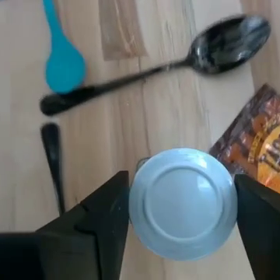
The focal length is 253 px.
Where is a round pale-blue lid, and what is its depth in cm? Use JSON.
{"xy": [181, 204], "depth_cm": 9.7}
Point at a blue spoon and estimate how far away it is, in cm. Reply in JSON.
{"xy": [63, 57], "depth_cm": 22.5}
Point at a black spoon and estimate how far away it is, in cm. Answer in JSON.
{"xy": [168, 66], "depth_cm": 22.8}
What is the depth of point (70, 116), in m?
0.225
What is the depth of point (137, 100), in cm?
22.6
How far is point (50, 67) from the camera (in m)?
0.223
